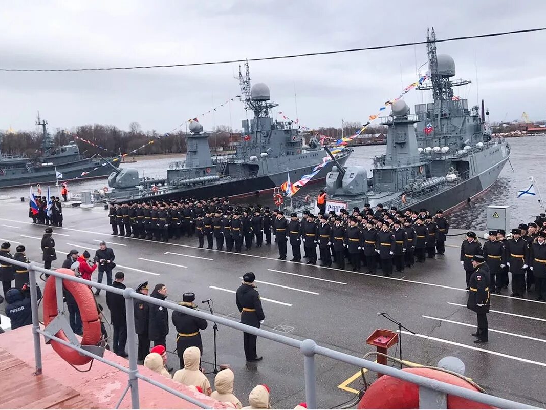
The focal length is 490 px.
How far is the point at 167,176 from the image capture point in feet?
126

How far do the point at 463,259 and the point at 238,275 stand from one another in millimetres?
6036

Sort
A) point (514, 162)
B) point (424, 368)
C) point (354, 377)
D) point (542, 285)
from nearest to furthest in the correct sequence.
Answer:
point (424, 368), point (354, 377), point (542, 285), point (514, 162)

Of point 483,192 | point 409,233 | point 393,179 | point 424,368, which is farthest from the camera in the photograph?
point 483,192

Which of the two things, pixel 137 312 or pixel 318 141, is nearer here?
pixel 137 312

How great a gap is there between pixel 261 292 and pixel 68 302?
5.18 metres

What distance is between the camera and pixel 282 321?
9969 mm

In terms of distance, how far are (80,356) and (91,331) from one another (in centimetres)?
41

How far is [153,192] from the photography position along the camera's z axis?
33.9m

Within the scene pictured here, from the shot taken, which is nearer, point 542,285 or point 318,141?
point 542,285

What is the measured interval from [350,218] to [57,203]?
16709 millimetres

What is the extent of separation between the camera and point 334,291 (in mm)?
11899

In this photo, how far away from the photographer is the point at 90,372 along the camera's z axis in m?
4.08

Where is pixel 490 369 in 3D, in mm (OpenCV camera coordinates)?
(3358, 2535, 7490)

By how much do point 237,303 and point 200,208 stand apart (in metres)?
12.7

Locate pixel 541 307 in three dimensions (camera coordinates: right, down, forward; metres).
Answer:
(5.62, 2.15, 10.19)

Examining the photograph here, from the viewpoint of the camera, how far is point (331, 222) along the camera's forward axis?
1491 cm

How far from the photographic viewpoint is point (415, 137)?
88.3 feet

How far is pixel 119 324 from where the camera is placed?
319 inches

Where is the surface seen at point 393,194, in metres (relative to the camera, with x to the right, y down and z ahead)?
(6.00, -0.52, 24.14)

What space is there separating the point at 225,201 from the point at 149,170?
57738 mm

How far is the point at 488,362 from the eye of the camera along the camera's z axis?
776cm

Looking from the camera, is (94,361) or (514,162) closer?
(94,361)
